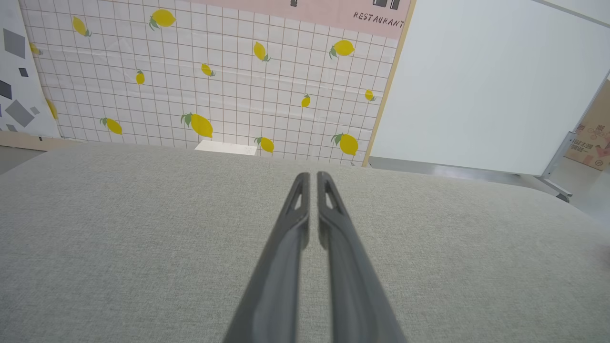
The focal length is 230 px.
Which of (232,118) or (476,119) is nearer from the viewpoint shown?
(232,118)

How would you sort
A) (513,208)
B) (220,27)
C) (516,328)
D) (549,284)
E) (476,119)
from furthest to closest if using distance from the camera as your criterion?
(476,119) > (220,27) > (513,208) > (549,284) > (516,328)

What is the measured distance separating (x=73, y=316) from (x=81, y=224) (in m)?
0.11

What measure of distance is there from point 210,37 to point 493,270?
0.90m

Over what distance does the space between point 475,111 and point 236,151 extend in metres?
1.09

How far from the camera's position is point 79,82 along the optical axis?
0.80 meters

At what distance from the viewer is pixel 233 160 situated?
41.2cm

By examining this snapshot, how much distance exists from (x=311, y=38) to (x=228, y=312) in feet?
2.62

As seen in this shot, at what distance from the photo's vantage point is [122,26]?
0.72 meters

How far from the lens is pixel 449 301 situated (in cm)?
22.1

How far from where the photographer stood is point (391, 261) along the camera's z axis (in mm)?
253

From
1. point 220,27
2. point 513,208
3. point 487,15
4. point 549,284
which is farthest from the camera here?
point 487,15

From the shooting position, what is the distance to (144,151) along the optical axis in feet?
1.30

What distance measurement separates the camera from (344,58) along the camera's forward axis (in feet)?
2.64

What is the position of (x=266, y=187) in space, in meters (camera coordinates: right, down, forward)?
(-0.057, 0.038, 0.341)

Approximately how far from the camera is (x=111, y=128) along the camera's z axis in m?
0.90

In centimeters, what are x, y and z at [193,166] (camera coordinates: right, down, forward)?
(-17.8, 0.8, 36.9)

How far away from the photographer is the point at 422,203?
0.37 m

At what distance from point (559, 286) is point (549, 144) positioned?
1.37 meters

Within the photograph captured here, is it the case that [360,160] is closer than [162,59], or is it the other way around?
[162,59]

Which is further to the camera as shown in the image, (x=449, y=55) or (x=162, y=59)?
(x=449, y=55)

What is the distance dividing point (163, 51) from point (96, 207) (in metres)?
0.70

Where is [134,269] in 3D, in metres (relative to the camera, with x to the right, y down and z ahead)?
(-0.155, 0.099, 0.203)
